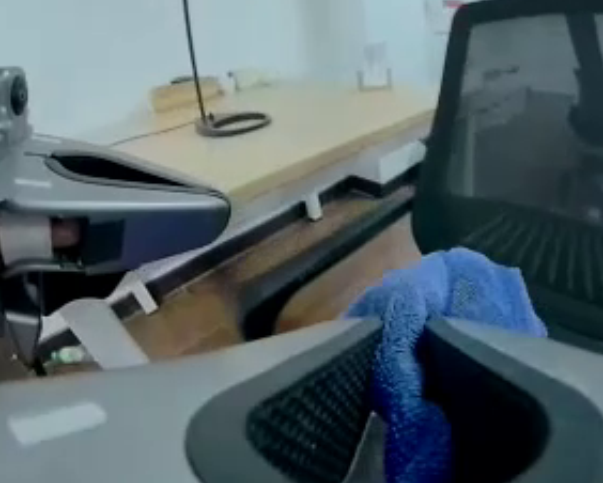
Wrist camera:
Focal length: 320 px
1. Depth estimate for the spot at pixel <159, 56>, please.
~113.7 centimetres
2. Compare the depth of the blue cloth at <456, 291> and the spot at pixel <311, 97>; which is closer to the camera?
The blue cloth at <456, 291>
3. How far from the camera would you say the spot at pixel <219, 180> is?
~46.0 centimetres
4. Pick the nearer of the spot at pixel <353, 206> and the spot at pixel <148, 176>.
The spot at pixel <148, 176>
5. Range to the spot at pixel <249, 178>?
~44.6 centimetres
6. Quick check: how far is the blue cloth at <456, 291> from the spot at pixel <249, 178>?
~37.0 centimetres
7. Under 100 centimetres from the camera, the spot at pixel <458, 1>? (yes/no)
No
